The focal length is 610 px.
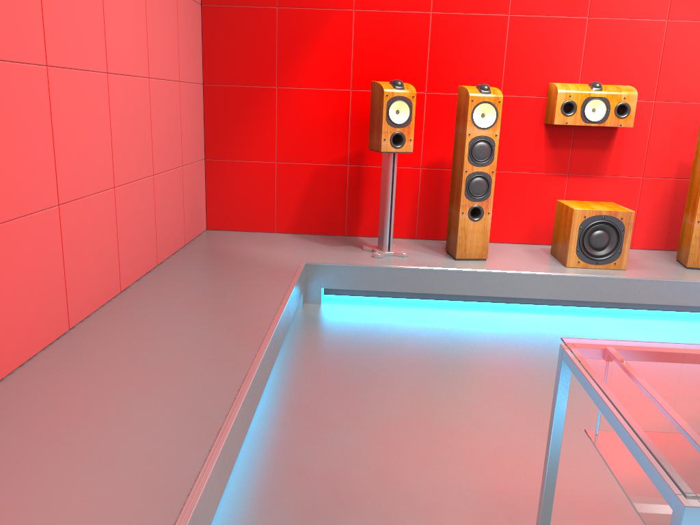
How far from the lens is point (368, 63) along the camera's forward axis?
4.01 metres

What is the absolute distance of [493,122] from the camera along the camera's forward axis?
3547 millimetres

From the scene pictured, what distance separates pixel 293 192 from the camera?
424 cm

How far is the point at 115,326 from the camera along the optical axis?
246 centimetres

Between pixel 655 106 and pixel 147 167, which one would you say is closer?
pixel 147 167

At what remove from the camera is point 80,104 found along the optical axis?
7.90 ft

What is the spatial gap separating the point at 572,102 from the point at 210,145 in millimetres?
2393

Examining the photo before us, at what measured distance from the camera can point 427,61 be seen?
13.1 ft

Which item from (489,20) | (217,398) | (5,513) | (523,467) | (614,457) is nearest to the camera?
(614,457)

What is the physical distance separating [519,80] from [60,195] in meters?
2.95

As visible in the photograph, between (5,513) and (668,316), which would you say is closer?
(5,513)

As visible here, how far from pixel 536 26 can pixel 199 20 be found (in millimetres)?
2183

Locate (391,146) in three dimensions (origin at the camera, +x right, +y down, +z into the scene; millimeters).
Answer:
(244, -685, 3583)

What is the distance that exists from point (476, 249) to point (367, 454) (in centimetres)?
195

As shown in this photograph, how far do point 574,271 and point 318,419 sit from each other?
6.65 ft

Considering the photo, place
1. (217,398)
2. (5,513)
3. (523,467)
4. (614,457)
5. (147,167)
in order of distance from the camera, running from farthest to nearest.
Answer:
1. (147,167)
2. (523,467)
3. (217,398)
4. (5,513)
5. (614,457)

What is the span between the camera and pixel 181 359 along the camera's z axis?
217 cm

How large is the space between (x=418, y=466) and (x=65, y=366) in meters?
1.25

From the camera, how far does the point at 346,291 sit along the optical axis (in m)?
3.79

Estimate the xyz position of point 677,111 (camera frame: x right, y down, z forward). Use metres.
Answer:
(2.16, -1.00, 4.00)

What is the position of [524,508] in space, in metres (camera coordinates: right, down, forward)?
(0.53, 0.74, 1.83)

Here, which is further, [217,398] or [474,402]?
[474,402]

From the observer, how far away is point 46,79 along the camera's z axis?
2.16m
